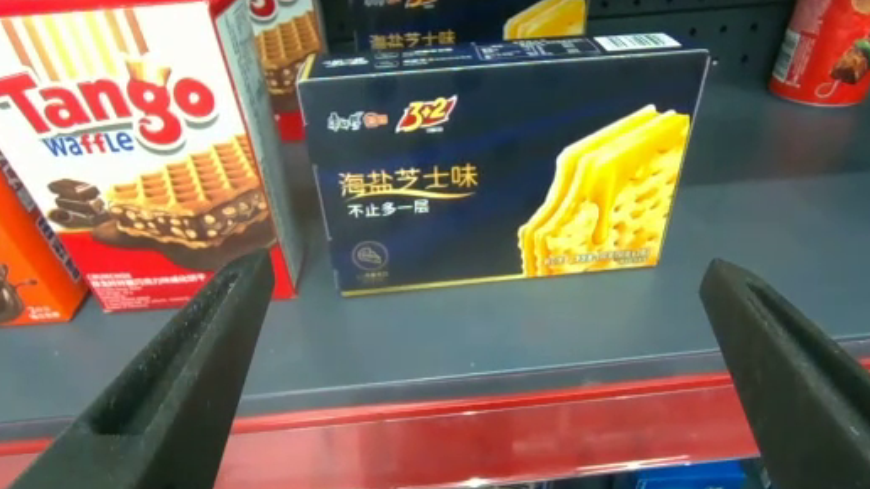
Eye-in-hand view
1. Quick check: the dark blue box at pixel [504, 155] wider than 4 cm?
Yes
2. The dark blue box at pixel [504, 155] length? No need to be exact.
About 0.15 m
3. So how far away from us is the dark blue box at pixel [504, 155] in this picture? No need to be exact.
About 0.22 m
